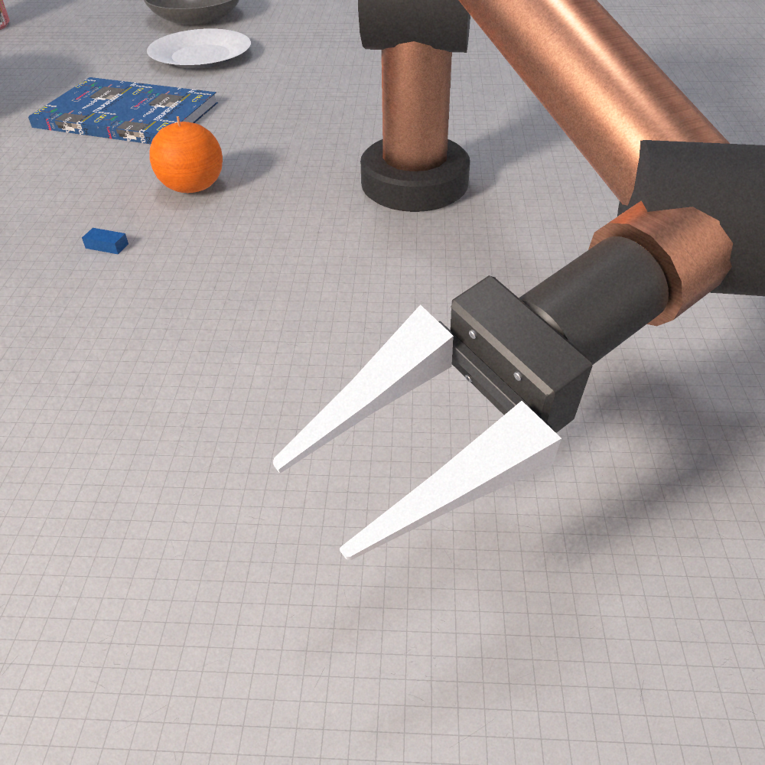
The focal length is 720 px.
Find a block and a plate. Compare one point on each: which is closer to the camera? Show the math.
Block: pixel (105, 240), depth ≈ 70.2 cm
Plate: pixel (199, 47), depth ≈ 110.7 cm
Compare the depths: 70.2 < 110.7
Answer: block
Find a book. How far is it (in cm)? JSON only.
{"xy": [122, 109], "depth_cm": 92.0}
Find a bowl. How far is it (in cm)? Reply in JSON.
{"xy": [193, 13], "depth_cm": 114.7}
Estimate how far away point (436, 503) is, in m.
0.347
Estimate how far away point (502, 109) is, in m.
0.936
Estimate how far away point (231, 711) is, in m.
0.387
